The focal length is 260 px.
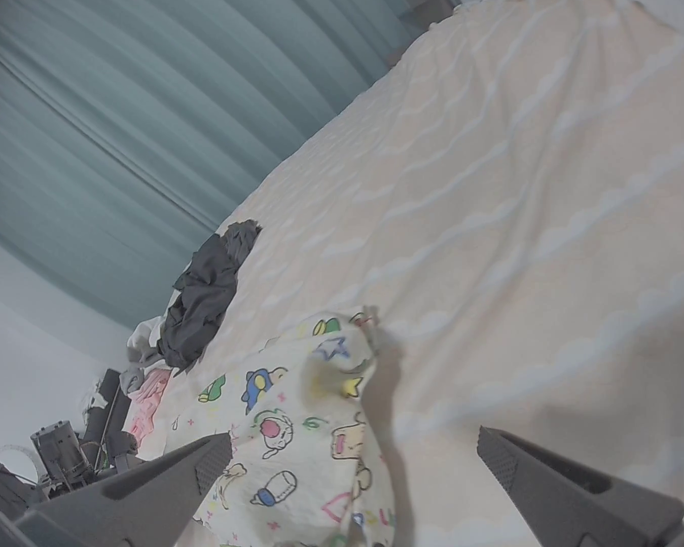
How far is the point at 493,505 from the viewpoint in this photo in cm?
9.5

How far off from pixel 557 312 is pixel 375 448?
145mm

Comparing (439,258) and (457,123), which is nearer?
(439,258)

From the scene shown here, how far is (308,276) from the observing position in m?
0.362

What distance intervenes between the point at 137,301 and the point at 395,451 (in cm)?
253.1

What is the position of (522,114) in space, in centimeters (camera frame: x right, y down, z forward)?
(17.6, -16.2, 20.9)

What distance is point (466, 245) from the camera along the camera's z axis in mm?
208

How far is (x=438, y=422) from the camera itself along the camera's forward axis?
0.145m

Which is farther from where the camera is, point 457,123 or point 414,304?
point 457,123

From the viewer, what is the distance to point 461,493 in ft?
0.359

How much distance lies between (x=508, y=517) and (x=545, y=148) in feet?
0.884

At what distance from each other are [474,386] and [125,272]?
2.389 metres

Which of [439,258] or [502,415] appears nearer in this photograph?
[502,415]

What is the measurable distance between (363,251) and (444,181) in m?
0.121

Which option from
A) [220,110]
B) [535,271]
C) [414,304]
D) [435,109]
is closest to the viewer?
[535,271]

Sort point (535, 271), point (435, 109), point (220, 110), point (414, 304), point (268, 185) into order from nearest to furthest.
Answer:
point (535, 271) < point (414, 304) < point (435, 109) < point (268, 185) < point (220, 110)

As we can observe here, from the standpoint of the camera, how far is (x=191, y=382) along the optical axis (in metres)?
0.465

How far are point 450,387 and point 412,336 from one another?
0.164ft

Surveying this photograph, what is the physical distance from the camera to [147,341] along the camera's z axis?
59.4 centimetres

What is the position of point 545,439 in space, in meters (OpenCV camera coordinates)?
(0.110, 0.085, 0.099)

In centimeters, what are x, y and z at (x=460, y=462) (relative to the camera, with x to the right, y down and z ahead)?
(7.1, 11.0, 12.1)

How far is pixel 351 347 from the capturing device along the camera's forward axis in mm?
191

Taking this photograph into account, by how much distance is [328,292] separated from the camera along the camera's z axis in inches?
12.00
